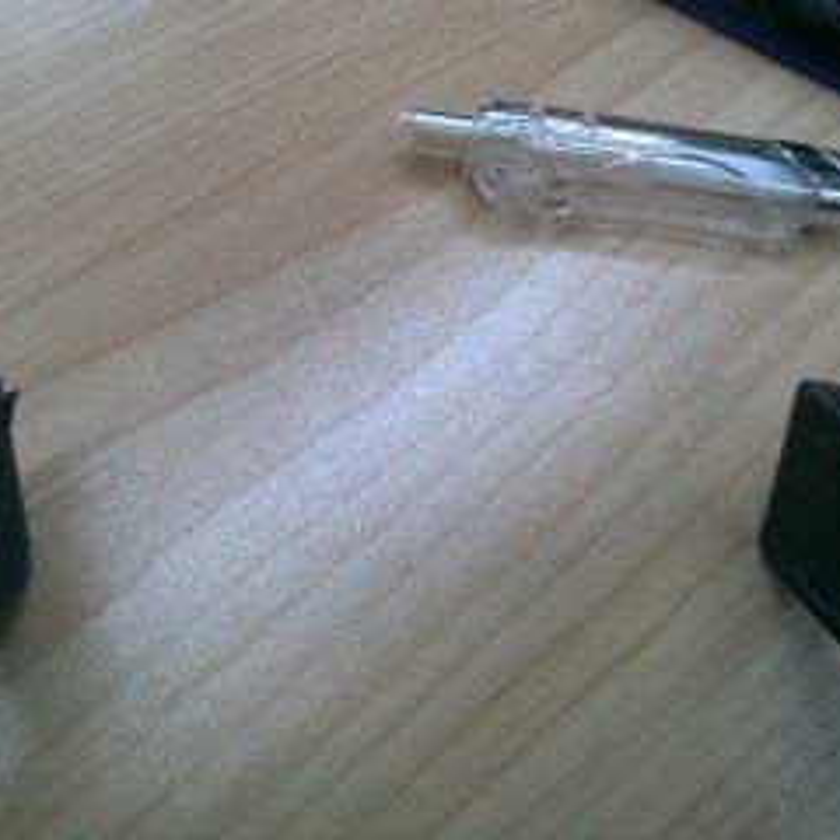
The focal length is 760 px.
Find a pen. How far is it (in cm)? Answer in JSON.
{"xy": [575, 166], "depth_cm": 11.2}
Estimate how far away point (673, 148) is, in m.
0.111
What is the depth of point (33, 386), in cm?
10.5
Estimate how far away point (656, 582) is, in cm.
9.6
